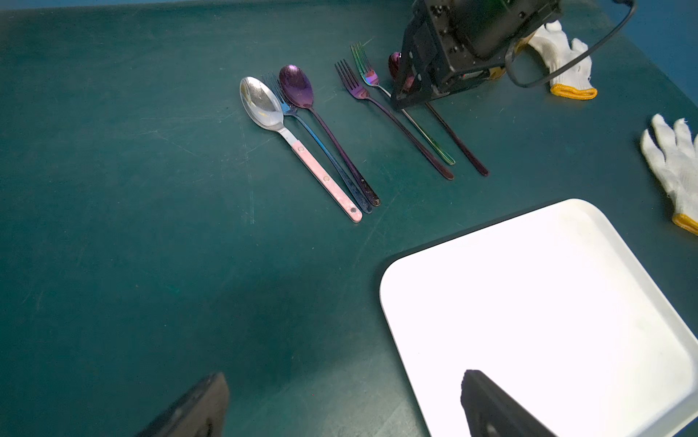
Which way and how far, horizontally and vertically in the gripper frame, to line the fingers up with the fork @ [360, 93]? Right by 2.1 centimeters, up by 9.7 centimeters.
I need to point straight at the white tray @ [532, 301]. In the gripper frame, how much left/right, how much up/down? Right by 19.8 centimeters, down by 8.8 centimeters.
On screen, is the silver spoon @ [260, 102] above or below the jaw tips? Above.
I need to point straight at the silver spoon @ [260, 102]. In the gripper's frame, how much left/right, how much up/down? Left by 10.0 centimeters, up by 8.6 centimeters.
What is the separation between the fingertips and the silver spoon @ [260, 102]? 29.3 centimeters.
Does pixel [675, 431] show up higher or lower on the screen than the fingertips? Lower.
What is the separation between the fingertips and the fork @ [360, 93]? 33.0 centimeters.
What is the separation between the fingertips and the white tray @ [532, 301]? 25.7 centimeters.
